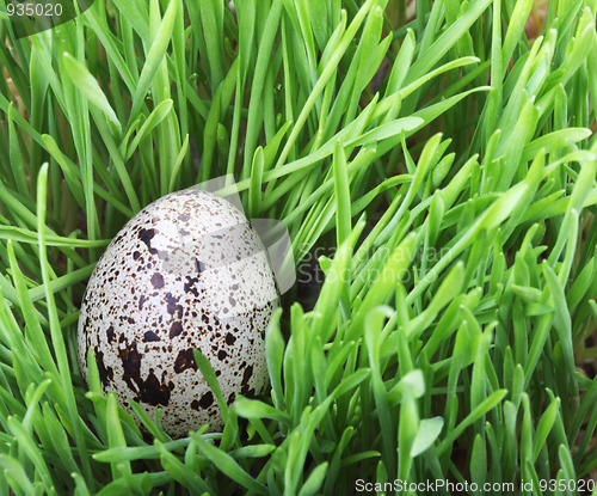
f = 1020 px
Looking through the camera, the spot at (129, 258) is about thirteen centimetres away.
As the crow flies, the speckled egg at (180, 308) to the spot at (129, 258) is one centimetre.
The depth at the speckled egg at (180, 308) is thirteen centimetres.
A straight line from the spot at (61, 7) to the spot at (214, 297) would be five centimetres long.
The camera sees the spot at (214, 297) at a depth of thirteen centimetres.
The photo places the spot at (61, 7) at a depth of fourteen centimetres.
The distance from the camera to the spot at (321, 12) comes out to fourteen centimetres.
